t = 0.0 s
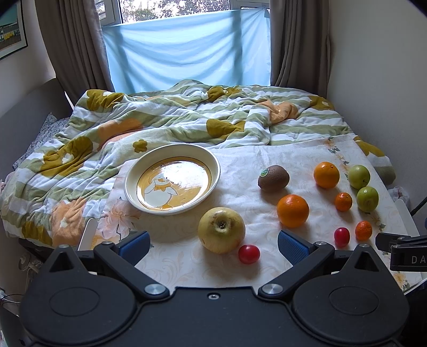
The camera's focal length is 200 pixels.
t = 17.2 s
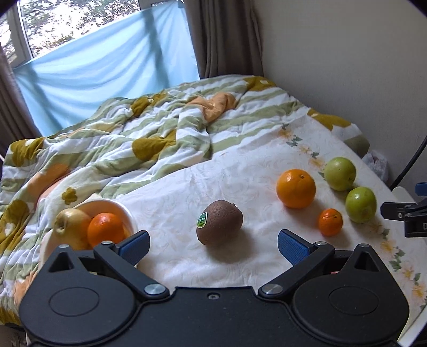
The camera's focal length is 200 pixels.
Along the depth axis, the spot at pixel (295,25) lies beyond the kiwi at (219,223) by 18in.
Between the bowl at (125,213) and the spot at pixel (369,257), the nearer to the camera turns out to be the spot at pixel (369,257).
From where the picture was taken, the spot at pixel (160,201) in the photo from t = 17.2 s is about 12in away.
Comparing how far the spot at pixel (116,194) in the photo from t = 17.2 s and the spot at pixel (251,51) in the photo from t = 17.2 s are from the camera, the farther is the spot at pixel (251,51) in the photo from t = 17.2 s.
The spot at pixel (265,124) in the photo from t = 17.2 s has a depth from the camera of 28in.
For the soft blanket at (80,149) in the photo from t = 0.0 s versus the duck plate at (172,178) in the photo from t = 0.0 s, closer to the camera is the duck plate.
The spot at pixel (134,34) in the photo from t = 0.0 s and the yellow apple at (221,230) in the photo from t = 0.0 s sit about 62in from each other.
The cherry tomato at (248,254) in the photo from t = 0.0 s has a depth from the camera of 11in.
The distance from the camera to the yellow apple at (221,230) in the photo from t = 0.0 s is 11in.
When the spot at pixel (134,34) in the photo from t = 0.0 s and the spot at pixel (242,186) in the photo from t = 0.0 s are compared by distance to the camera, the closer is the spot at pixel (242,186) in the photo from t = 0.0 s.
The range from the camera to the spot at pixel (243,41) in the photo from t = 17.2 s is 42in.
